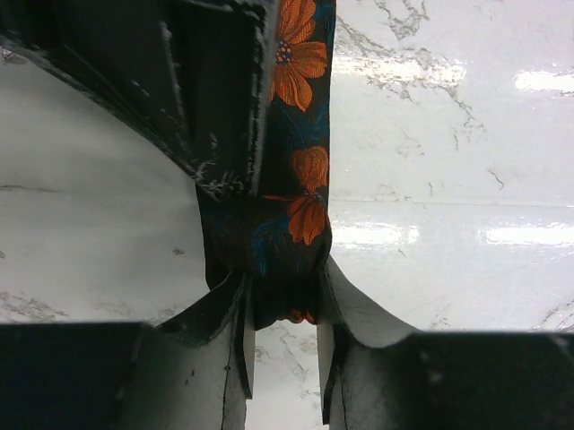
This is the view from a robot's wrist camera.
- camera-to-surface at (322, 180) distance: 6 inches
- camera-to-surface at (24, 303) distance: 6 inches
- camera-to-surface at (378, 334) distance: 3 inches
